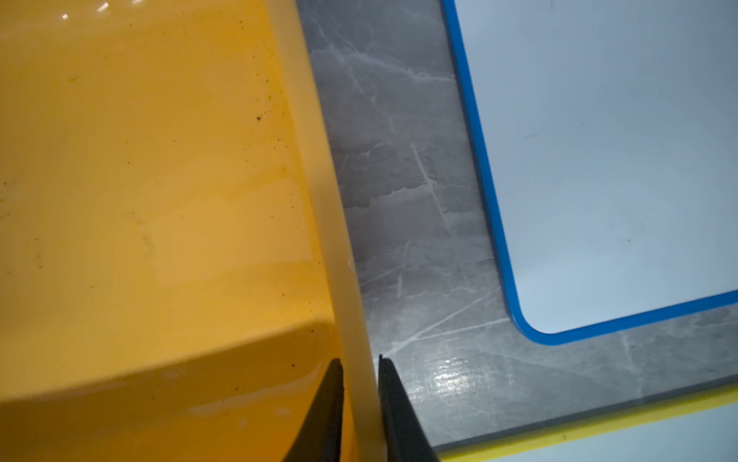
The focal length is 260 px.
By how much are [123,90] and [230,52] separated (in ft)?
0.190

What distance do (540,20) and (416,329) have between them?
0.164 metres

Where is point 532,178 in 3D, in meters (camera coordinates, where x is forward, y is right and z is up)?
(0.136, 0.090, 0.023)

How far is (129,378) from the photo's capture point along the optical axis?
0.449ft

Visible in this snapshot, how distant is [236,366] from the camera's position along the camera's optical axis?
5.35 inches

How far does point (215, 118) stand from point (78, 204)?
0.084m

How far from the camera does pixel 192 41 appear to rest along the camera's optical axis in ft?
0.435

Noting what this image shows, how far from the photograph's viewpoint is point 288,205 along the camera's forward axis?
13.7cm

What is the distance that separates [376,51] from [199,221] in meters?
0.125

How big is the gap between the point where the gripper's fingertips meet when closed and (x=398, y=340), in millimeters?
52

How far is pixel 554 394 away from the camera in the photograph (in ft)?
0.462

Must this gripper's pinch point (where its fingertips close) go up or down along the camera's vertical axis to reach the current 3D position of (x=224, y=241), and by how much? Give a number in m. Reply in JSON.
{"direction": "up", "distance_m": 0.043}

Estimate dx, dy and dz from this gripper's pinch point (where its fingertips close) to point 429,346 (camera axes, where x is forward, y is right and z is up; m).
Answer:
(0.047, 0.036, -0.011)

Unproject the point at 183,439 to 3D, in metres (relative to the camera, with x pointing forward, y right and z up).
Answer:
(0.134, -0.092, -0.103)

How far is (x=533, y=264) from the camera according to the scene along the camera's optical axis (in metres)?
0.137

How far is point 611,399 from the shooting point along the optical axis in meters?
0.140

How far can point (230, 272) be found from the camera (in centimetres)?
13.6

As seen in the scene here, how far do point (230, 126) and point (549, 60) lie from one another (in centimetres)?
16.8

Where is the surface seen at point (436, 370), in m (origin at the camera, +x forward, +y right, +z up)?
(0.142, 0.041, -0.074)

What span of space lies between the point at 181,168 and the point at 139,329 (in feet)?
0.270

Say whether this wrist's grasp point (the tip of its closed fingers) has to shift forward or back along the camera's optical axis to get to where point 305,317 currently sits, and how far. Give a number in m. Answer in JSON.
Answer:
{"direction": "forward", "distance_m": 0.041}

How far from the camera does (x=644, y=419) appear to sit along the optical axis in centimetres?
13.8
